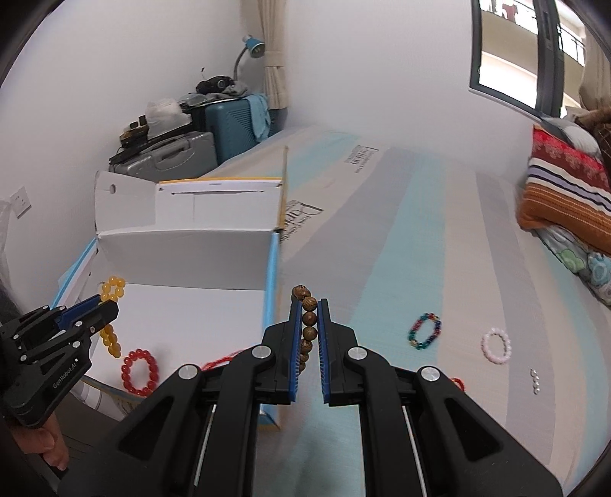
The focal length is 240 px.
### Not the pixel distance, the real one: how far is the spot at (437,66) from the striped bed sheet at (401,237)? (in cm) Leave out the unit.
93

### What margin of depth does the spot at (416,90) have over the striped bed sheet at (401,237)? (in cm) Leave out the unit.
32

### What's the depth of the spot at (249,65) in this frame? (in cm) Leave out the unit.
102

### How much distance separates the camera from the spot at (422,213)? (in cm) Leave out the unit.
62

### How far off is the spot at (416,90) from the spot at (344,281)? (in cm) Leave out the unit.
102

